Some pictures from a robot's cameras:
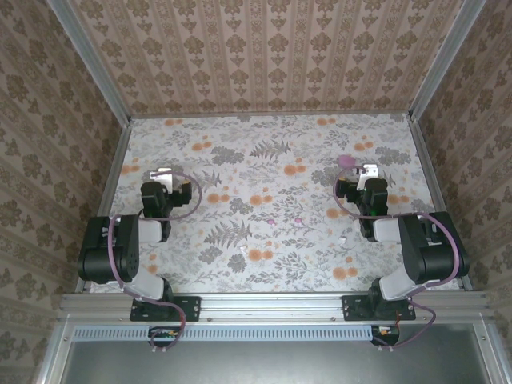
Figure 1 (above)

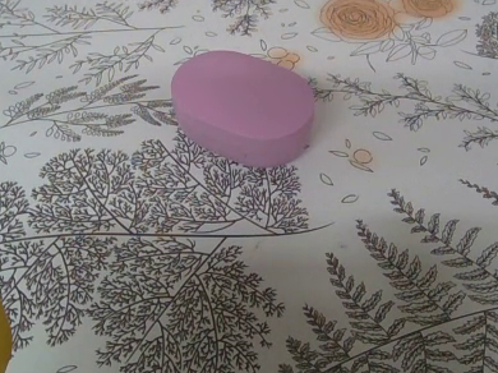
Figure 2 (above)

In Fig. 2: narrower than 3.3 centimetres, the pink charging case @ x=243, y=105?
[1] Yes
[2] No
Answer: 2
